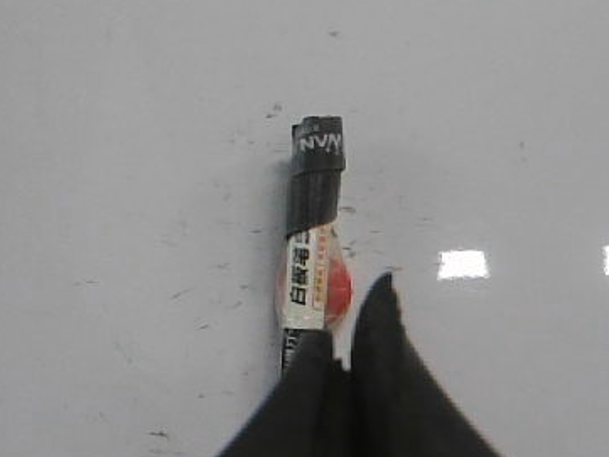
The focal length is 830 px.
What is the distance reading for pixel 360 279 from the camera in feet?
1.086

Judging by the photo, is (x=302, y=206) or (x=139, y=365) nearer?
(x=302, y=206)

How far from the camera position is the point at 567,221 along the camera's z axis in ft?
1.067

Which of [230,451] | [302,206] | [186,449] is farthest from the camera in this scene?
[186,449]

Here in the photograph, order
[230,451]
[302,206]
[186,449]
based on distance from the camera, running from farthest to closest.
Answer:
[186,449] > [302,206] > [230,451]

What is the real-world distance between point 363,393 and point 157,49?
26.5 cm

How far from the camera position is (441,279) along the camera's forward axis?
0.328m

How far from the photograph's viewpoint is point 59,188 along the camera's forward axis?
34.4 cm

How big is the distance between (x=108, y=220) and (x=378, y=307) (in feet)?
0.777

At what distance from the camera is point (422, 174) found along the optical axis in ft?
1.090

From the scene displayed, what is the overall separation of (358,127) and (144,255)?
10.1cm

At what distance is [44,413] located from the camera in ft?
1.102

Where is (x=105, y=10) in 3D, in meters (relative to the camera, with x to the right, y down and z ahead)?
(-0.083, -0.091, 0.350)

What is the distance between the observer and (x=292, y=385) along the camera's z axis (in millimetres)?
106

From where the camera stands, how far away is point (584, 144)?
32.8 cm

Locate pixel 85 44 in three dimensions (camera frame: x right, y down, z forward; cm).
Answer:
(-9.1, -7.7, 35.0)

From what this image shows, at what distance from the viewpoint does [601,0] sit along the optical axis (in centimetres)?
33.4

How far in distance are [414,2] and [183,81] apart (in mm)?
101

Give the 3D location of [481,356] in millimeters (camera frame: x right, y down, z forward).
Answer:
(70, 50, 324)

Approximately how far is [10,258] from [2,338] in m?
0.031

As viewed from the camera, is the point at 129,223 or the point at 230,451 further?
the point at 129,223

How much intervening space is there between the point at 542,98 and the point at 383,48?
68 millimetres
